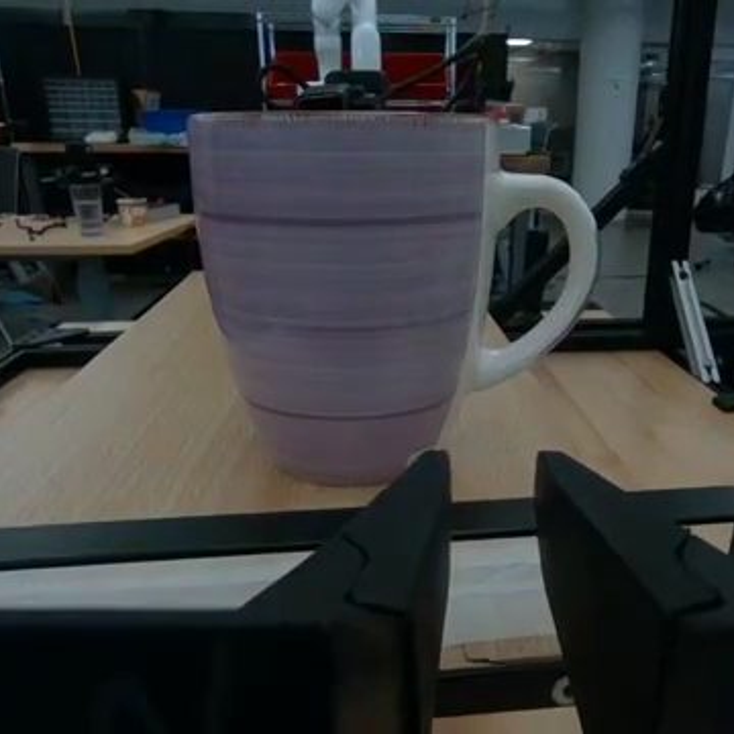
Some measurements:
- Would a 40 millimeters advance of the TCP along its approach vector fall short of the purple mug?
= yes
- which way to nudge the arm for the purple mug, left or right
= left
